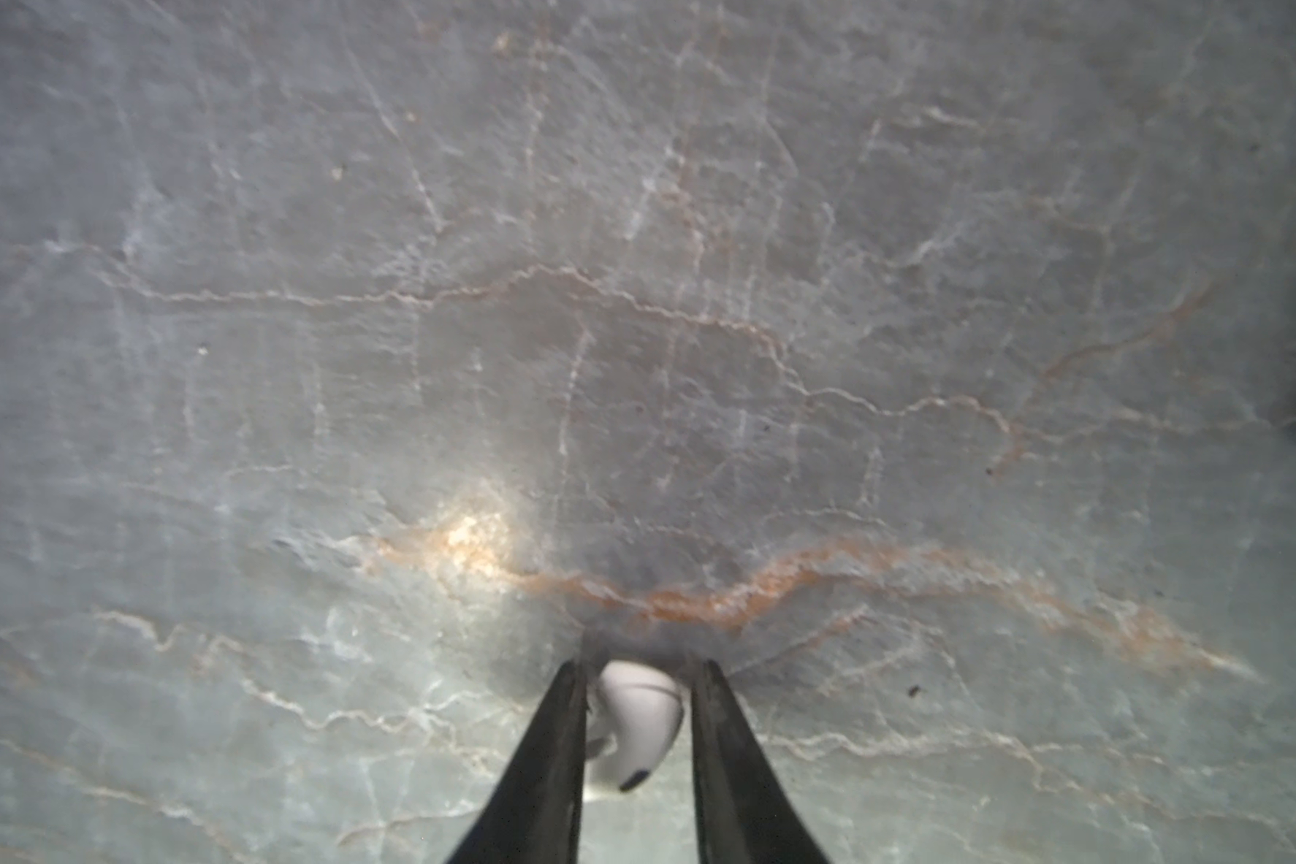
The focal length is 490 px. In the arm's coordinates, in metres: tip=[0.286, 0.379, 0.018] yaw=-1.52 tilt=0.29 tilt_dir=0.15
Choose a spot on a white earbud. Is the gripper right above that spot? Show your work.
White earbud: at (638, 720)
Spot straight below the gripper: (632, 678)
Gap right in the image ~ 0.001 m
Gap up in the image ~ -0.007 m
Image right, in the arm's axes = (cos(yaw), sin(yaw)) = (cos(-1.52), sin(-1.52)) = (0.051, -0.999)
Image up, in the arm's axes = (-sin(yaw), cos(yaw)) = (0.999, 0.051)
Move = gap right * image right + gap up * image up = 0.001 * (0.051, -0.999) + (-0.007) * (0.999, 0.051) = (-0.007, -0.001) m
Target = tip + move = (0.286, 0.379) + (-0.007, -0.001) = (0.279, 0.378) m
Distance to move = sqrt((-0.007)**2 + (-0.001)**2) = 0.007 m
Lined up (within 0.02 m)? 0.007 < 0.02, so yes
